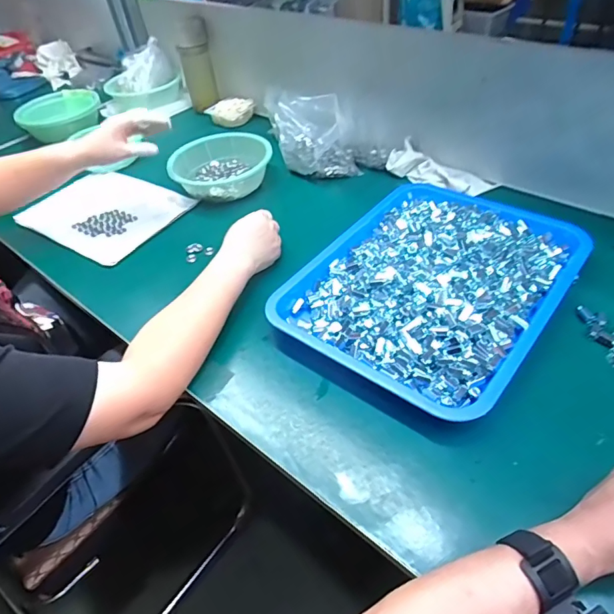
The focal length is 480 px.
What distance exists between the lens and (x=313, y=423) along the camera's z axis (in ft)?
1.789

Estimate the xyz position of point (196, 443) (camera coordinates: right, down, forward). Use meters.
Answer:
(-0.260, 0.321, 1.130)

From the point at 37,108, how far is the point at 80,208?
396 mm

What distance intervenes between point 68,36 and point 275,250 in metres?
1.269

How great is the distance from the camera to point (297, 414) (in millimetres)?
557

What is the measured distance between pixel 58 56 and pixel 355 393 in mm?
1484

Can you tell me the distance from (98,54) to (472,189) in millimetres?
1221

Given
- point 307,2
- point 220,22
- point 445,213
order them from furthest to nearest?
1. point 307,2
2. point 220,22
3. point 445,213

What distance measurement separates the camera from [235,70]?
3.515 ft

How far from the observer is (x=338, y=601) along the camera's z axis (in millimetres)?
1048

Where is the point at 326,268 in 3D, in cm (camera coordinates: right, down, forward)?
(2.8, -5.5, 68.3)

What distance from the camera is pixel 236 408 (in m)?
0.569

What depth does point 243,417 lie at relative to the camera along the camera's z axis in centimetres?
56.0

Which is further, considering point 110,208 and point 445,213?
point 110,208

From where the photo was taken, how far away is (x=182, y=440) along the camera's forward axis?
3.682ft

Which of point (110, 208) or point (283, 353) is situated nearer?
point (283, 353)

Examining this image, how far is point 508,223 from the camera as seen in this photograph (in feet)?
2.267

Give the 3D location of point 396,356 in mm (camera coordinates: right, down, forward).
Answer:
(103, 57, 556)

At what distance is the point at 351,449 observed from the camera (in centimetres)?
51.8

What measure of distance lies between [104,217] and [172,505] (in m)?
0.663

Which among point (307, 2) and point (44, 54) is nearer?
point (44, 54)

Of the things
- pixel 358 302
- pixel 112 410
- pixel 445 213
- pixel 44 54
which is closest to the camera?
pixel 112 410

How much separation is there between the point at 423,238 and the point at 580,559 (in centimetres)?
42.0
